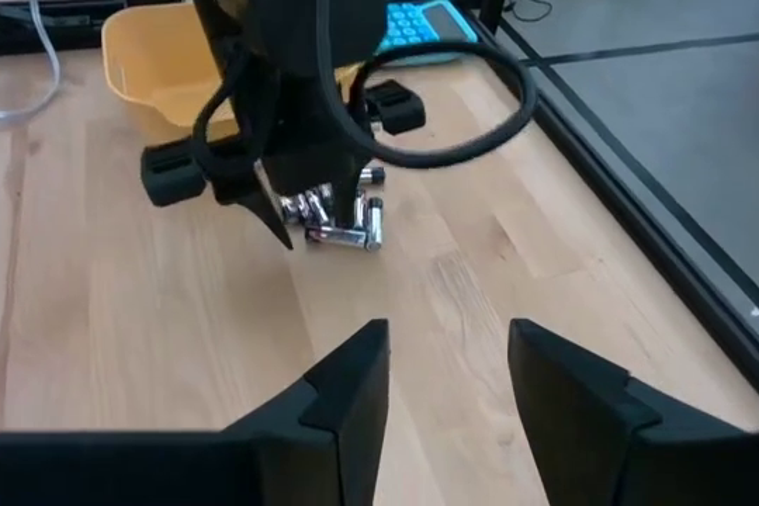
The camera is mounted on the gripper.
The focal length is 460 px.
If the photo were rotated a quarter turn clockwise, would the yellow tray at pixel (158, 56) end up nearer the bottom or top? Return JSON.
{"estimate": "top"}
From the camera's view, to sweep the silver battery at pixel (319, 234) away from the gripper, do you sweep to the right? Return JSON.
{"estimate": "no"}
